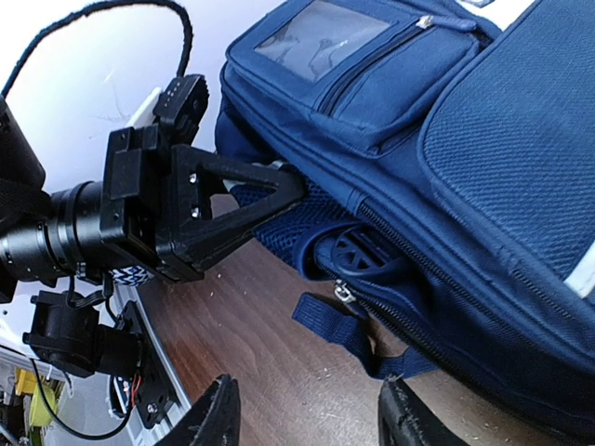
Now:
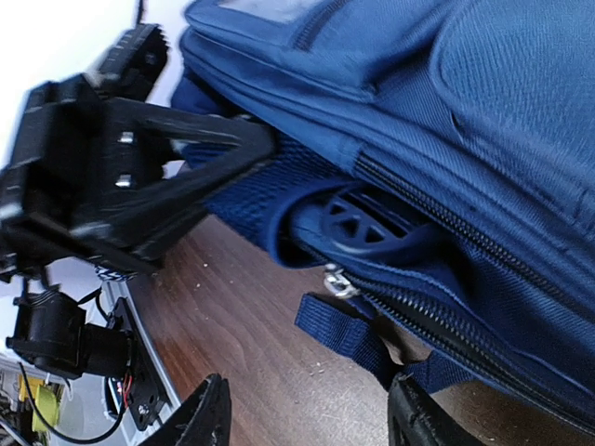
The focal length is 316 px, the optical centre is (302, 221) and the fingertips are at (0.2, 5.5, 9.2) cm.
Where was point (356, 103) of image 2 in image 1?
[364, 160]
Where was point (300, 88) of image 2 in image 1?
[323, 143]
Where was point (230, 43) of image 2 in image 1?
[267, 92]
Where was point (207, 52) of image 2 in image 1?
[248, 94]
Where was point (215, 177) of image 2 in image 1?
[262, 213]
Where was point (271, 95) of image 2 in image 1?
[301, 145]
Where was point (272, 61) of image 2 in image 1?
[302, 116]
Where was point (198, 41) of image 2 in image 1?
[239, 81]
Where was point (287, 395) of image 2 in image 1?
[296, 397]
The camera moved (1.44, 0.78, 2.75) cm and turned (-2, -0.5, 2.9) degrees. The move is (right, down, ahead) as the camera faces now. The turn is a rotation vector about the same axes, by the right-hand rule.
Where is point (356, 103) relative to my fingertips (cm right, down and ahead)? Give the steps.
Same point in image 1: (364, 160)
Lens distortion: too large to triangulate
Depth by eye ≈ 10.5 cm
Right of the camera ≈ 1.9 cm
Down from the camera ≈ -4.1 cm
From the fingertips = (right, down, depth) − fingertips = (1.9, -4.1, 10.5) − (0.2, 5.5, 9.2) = (1.7, -9.6, 1.3) cm
Between the fingers? no
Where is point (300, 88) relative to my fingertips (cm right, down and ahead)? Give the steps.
Same point in image 1: (323, 143)
Lens distortion: too large to triangulate
Depth by eye ≈ 11.6 cm
Right of the camera ≈ -0.1 cm
Down from the camera ≈ -5.2 cm
From the fingertips = (right, down, depth) − fingertips = (-0.1, -5.2, 11.6) − (0.2, 5.5, 9.2) = (-0.3, -10.7, 2.4) cm
Between the fingers? no
